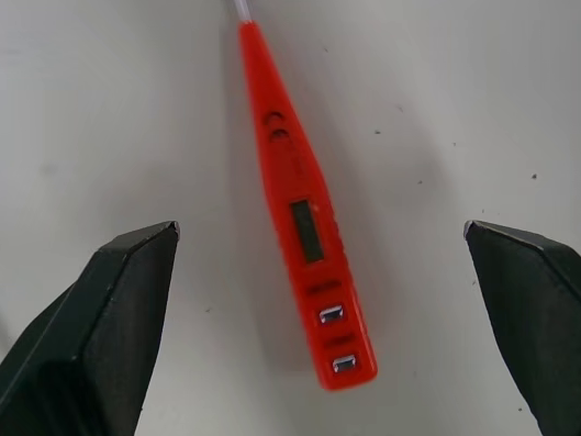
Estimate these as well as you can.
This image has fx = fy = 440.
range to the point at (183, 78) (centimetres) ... 11.8
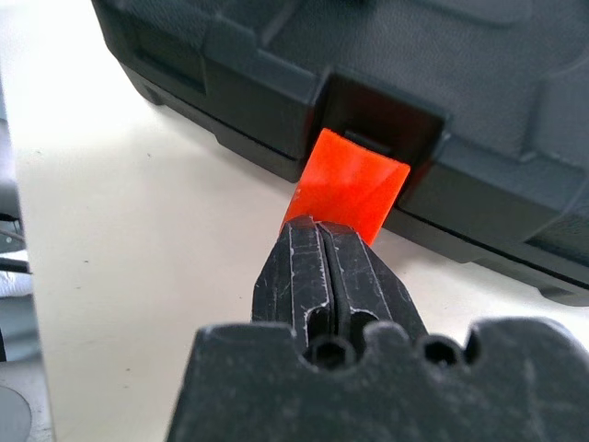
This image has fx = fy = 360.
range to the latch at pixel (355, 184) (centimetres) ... 9.8
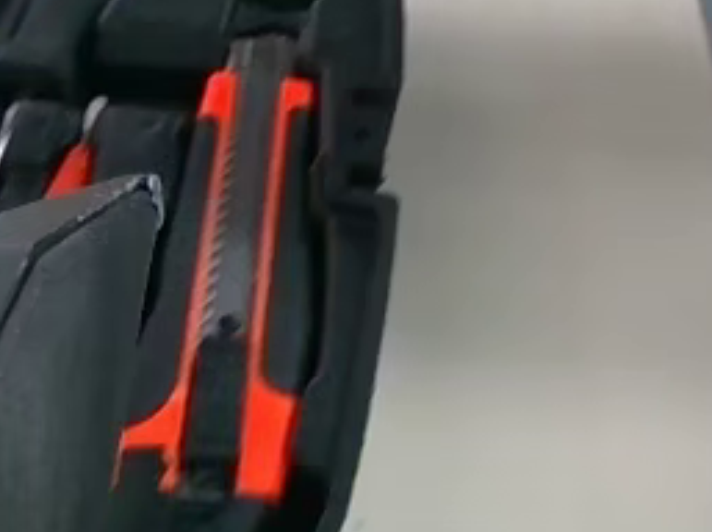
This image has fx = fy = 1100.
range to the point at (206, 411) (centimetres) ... 22.7
